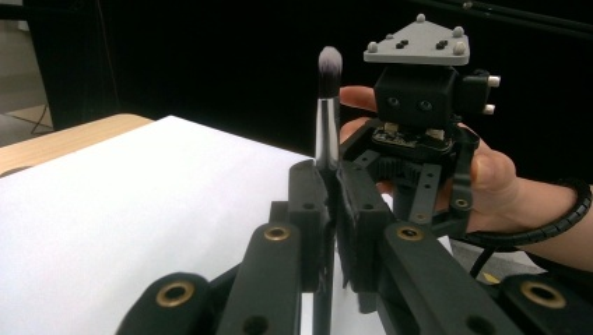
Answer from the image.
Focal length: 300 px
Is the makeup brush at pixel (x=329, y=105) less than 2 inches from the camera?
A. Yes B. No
B
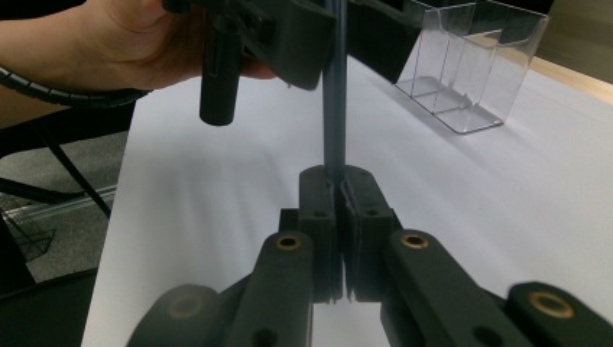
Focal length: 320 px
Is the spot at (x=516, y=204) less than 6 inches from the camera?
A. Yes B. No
B
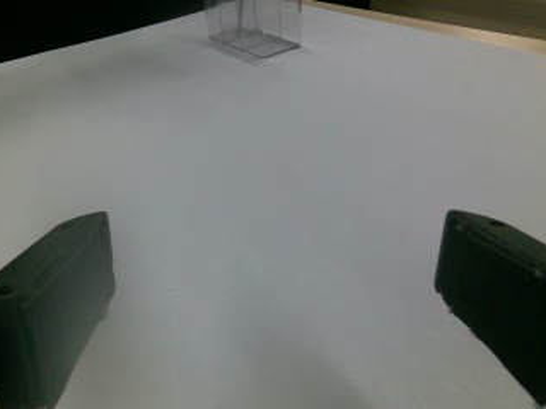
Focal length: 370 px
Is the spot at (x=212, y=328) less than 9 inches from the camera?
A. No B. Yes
B
